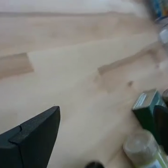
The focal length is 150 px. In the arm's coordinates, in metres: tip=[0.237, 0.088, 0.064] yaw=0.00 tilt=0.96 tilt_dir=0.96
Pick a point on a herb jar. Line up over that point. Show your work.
Herb jar: at (147, 149)
Going straight down, the gripper lands at: (57, 123)
Gap right in the picture ≈ 0.107 m
Gap up in the picture ≈ -0.027 m
Picture right, in the arm's axes = (cos(yaw), sin(yaw)) = (cos(0.00), sin(0.00)) = (1.000, 0.000)
Picture up, in the arm's axes = (-sin(yaw), cos(yaw)) = (0.000, 1.000)
Move = gap right × picture right + gap up × picture up = 0.107 × (1.000, 0.000) + (-0.027) × (0.000, 1.000) = (0.107, -0.027) m
Target = tip + move = (0.237, 0.088) + (0.107, -0.027) = (0.344, 0.061) m
Distance to move = √(0.107² + (-0.027)²) = 0.110 m
Lined up already (within 0.02 m)? 0.110 ≥ 0.02, so no
